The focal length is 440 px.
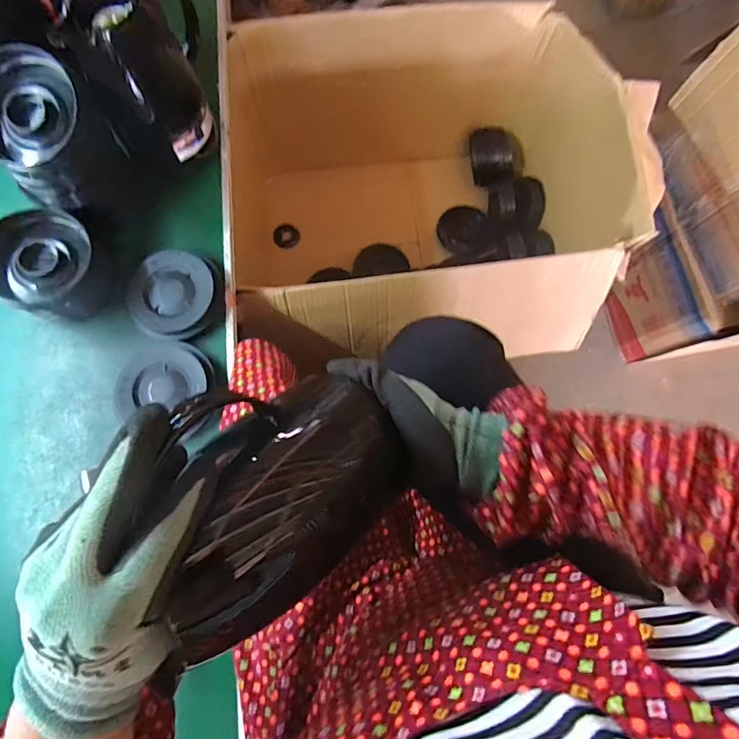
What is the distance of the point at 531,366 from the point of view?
4.572 ft

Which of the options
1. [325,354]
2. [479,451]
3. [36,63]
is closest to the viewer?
[479,451]

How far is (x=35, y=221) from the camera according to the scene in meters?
0.49

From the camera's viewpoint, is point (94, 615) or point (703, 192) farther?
point (703, 192)

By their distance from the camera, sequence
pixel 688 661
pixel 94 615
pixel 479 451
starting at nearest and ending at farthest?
1. pixel 94 615
2. pixel 688 661
3. pixel 479 451

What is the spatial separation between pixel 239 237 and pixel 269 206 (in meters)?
0.10

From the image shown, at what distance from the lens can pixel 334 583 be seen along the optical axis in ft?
1.35

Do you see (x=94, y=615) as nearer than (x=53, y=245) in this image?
Yes

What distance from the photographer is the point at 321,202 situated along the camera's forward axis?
40.85 inches

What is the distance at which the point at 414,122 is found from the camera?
0.98 m

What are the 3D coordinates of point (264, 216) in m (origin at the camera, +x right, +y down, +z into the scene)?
(-0.242, -0.353, 0.992)

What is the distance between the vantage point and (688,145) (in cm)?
95.9

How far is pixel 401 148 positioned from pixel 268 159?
1.027ft

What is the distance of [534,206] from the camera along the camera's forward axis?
3.063 ft

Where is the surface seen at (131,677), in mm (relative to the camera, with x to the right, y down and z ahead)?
(-118, 151, 215)

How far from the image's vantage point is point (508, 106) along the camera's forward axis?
90.9cm

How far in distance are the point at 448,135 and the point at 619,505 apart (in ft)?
3.08

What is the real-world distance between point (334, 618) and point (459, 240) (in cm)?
84.6

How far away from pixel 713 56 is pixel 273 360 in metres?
1.02

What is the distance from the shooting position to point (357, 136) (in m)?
1.00

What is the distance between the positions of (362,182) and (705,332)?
87.6cm

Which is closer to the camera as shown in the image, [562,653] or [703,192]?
[562,653]

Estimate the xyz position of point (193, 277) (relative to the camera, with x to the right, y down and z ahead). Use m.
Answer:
(-0.229, -0.119, 0.557)
